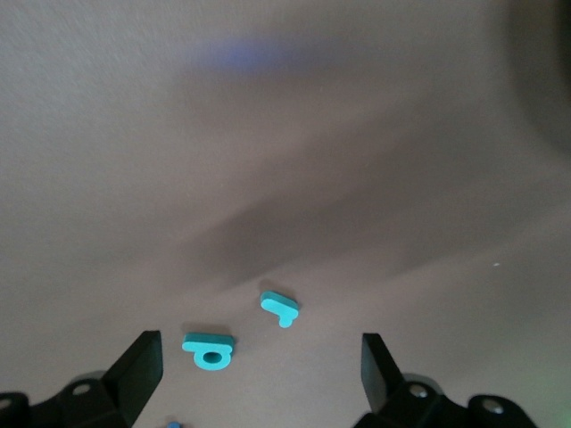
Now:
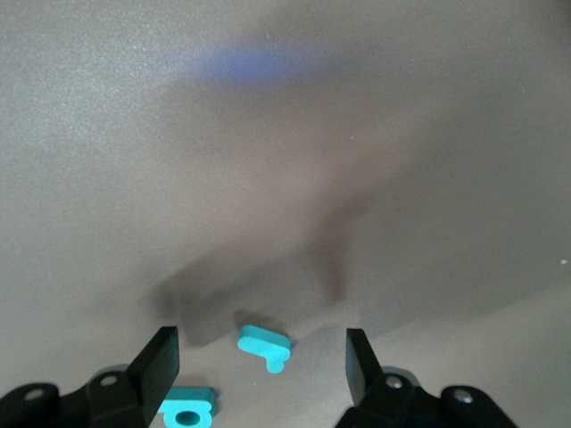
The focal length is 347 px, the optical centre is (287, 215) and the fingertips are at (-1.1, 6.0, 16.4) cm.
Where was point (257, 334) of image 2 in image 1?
[274, 297]
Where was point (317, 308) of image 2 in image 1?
[322, 281]
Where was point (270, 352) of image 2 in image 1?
[283, 311]
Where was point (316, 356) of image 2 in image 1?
[316, 316]
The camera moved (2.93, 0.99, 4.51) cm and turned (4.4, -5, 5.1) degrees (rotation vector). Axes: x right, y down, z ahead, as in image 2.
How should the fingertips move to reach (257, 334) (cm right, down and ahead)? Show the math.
In image 1: (274, 297)
Lens distortion: small
Without the rotation = (274, 297) rotated by (-4.4, 5, -5.1) degrees = (313, 325)
Disparity in x = 313 - 257 = 56 px
Pixels from centre = 313 - 287 = 26 px
Depth = (focal length * move right - pixels from centre * move ahead) / disparity = (347 * 2.93 - 26 * 4.51) / 56 = (1016.71 - 117.26) / 56 = 899.45 / 56 = 16.1 cm
Right of the camera = (x - centre x) * depth / focal length = (257 - 287) * 16.1 / 347 = -1.4 cm
Down from the camera = (y - centre y) * depth / focal length = (334 - 215) * 16.1 / 347 = 5.5 cm
Offset = (right, down, depth) - fingertips = (-1.4, 5.5, 16.1) - (-1.1, 6.0, 16.4) = (-0.3, -0.5, -0.3) cm
Is that point where the fingertips would close? yes
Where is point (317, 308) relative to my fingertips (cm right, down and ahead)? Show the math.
In image 1: (322, 281)
Lens distortion: small
Without the rotation = (322, 281) rotated by (-4.4, 5, -5.1) degrees = (361, 305)
Disparity in x = 361 - 317 = 44 px
Pixels from centre = 361 - 287 = 74 px
Depth = (focal length * move right - pixels from centre * move ahead) / disparity = (347 * 2.93 - 74 * 4.51) / 44 = (1016.71 - 333.74) / 44 = 682.97 / 44 = 15.5 cm
Right of the camera = (x - centre x) * depth / focal length = (317 - 287) * 15.5 / 347 = 1.3 cm
Down from the camera = (y - centre y) * depth / focal length = (308 - 215) * 15.5 / 347 = 4.2 cm
Offset = (right, down, depth) - fingertips = (1.3, 4.2, 15.5) - (-1.1, 6.0, 16.4) = (2.4, -1.8, -0.9) cm
Is that point where the fingertips would close? maybe
